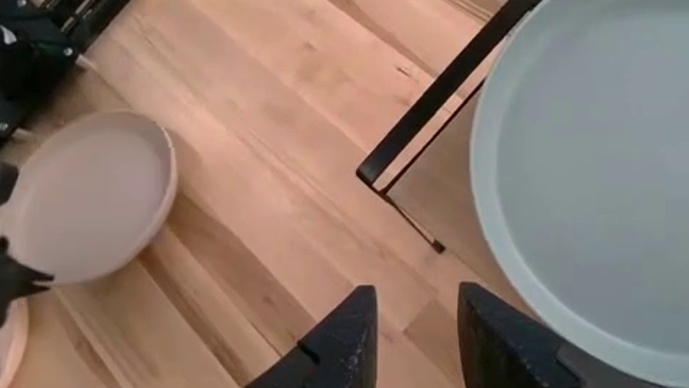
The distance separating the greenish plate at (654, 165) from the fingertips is 0.164 m.
